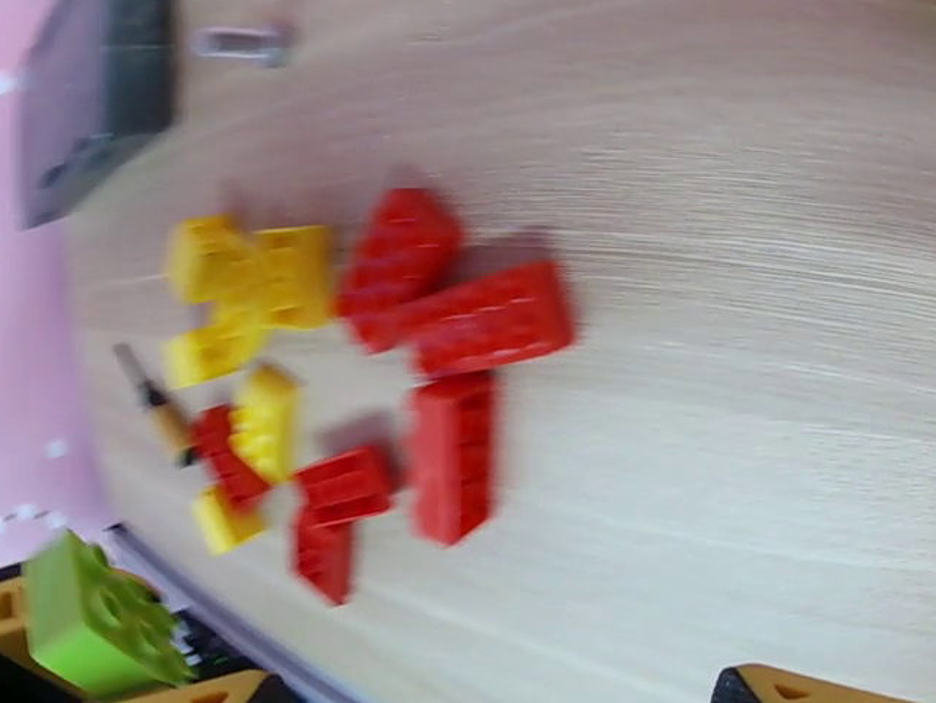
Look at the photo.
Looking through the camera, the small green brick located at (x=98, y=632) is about 106 mm away.
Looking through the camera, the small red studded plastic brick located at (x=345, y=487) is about 285 mm away.
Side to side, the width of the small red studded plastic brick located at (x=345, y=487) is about 31 mm.
